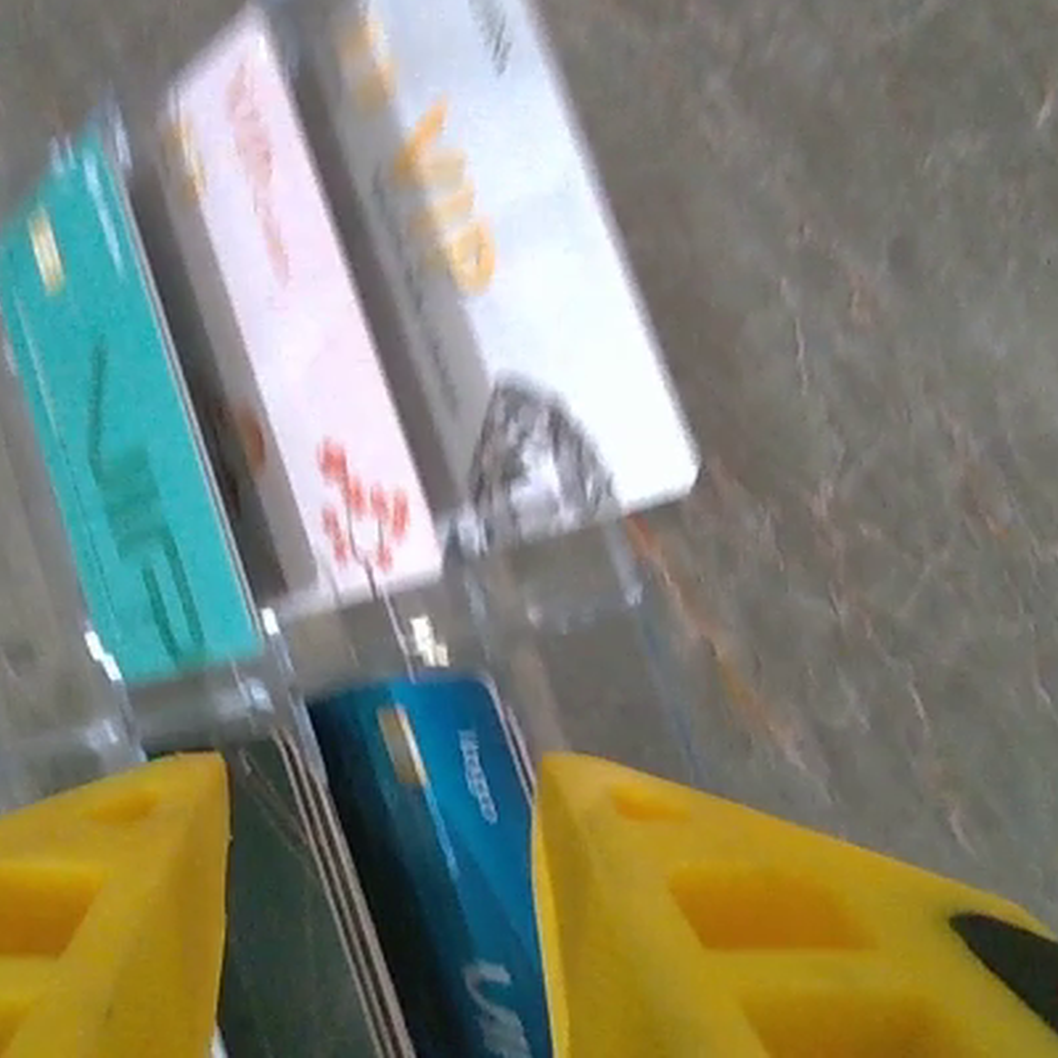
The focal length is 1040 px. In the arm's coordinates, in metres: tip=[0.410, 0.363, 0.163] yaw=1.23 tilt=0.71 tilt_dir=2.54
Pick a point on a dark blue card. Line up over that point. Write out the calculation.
Dark blue card: pixel (448, 887)
Where the gripper would land: (298, 748)
Offset right in the picture ~ 0.023 m
Offset up in the picture ~ -0.020 m
Picture right, in the arm's axes = (cos(yaw), sin(yaw)) = (cos(1.23), sin(1.23)) = (0.334, 0.942)
Picture up, in the arm's axes = (-sin(yaw), cos(yaw)) = (-0.942, 0.334)
Move = offset right * picture right + offset up * picture up = 0.023 * (0.334, 0.942) + (-0.020) * (-0.942, 0.334) = (0.027, 0.015) m
New position = tip + move = (0.410, 0.363) + (0.027, 0.015) = (0.437, 0.378) m
Length of the move = sqrt(0.027**2 + 0.015**2) = 0.031 m
Lined up to begin with (within 0.02 m)? 0.031 >= 0.02, so no
